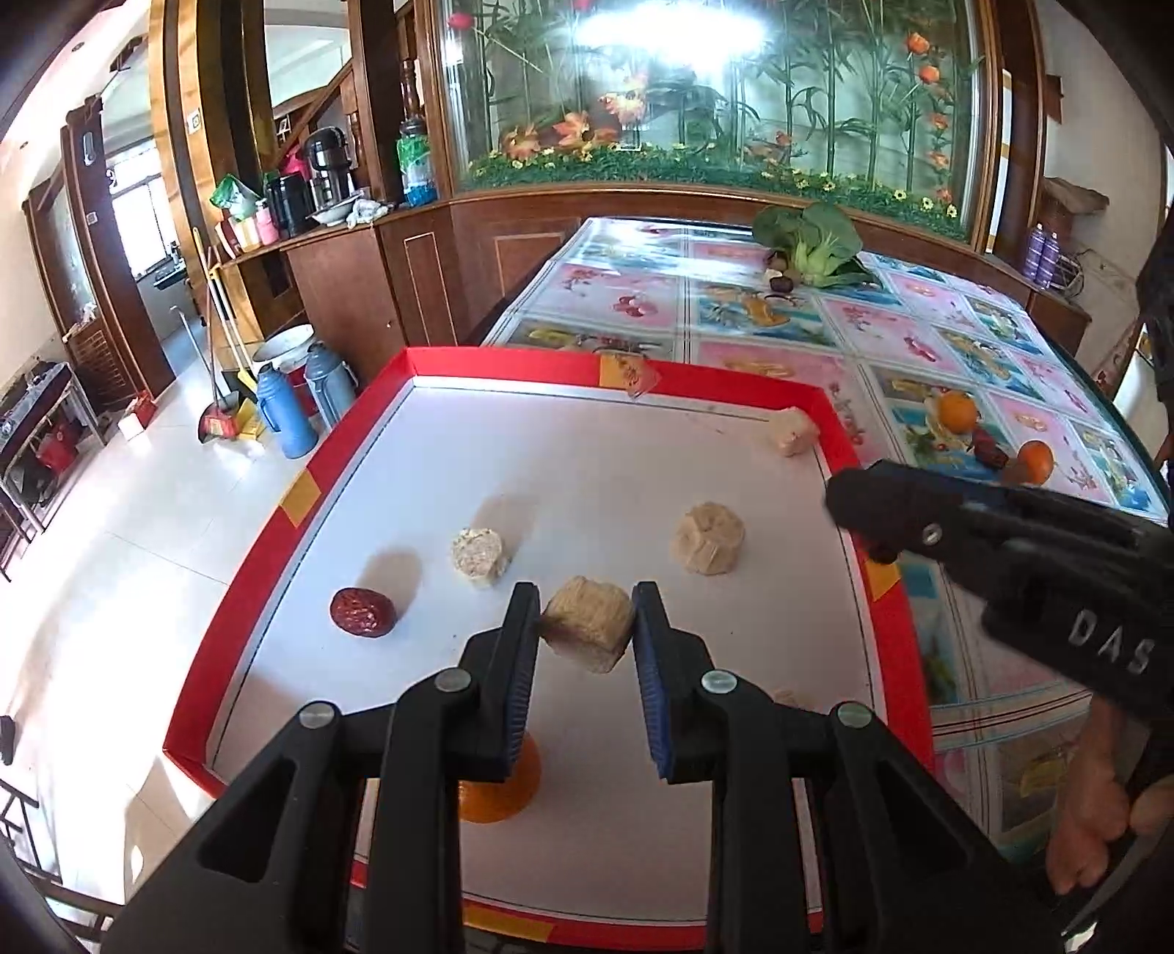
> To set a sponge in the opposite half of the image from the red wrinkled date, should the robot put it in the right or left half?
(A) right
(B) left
(A) right
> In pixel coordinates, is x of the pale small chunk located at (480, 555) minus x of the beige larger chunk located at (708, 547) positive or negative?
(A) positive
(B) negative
(B) negative
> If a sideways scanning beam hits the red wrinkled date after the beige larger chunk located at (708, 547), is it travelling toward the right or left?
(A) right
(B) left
(B) left
